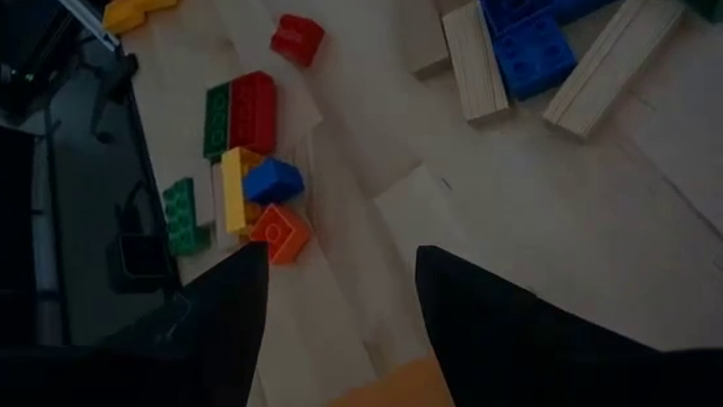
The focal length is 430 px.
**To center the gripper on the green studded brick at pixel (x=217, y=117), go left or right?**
left

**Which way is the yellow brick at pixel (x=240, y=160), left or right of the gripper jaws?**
left

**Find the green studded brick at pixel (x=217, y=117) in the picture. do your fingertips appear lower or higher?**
lower

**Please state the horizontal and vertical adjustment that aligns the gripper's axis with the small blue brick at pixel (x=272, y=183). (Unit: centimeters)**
3.6 centimeters left, 4.9 centimeters down

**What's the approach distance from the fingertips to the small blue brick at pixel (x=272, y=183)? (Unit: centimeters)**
around 18.7 centimeters

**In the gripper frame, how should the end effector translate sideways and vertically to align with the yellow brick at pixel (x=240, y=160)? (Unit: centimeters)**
6.2 centimeters left, 4.2 centimeters down

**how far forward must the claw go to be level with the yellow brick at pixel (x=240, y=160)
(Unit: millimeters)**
around 217 millimeters

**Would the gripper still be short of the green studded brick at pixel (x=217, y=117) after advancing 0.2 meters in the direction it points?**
yes

